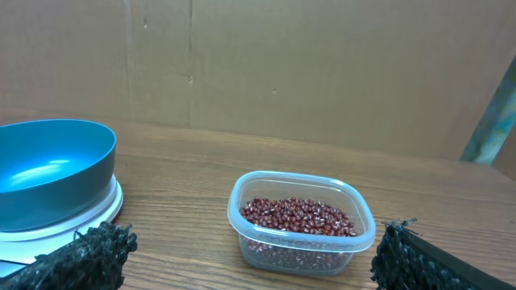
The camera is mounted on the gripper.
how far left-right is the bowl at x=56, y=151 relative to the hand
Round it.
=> left by 0.28 metres
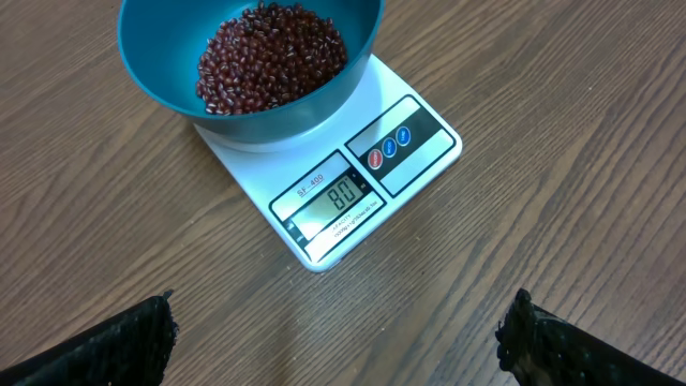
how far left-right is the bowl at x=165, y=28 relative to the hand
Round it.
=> left by 0.13 metres
